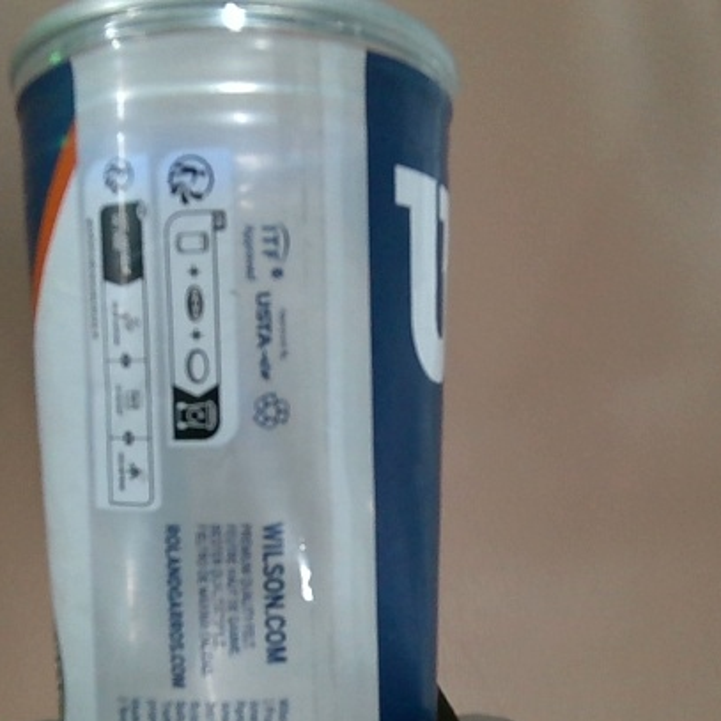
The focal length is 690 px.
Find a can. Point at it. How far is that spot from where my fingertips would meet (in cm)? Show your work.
Where the fingertips would meet: pixel (270, 677), depth ≈ 16.4 cm
Can: pixel (241, 443), depth ≈ 8.4 cm
Ahead = object depth - fingertip depth = 8.4 - 16.4 = -8.0 cm
Right of the fingertips ≈ 0.2 cm
Down from the fingertips ≈ -5.8 cm
Distance = sqrt(ahead^2 + right^2 + down^2) = sqrt((-8.0)^2 + 0.2^2 + (-5.8)^2) = 9.9 cm
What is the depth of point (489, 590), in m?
0.315
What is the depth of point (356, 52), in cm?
8.4
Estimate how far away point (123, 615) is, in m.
0.088
